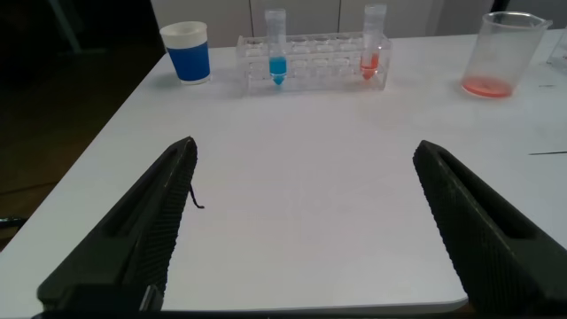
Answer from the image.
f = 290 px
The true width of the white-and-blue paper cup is 6.3 cm.
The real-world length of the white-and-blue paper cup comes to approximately 10.6 cm.
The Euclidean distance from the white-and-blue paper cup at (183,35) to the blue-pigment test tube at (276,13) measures 15.5 cm.
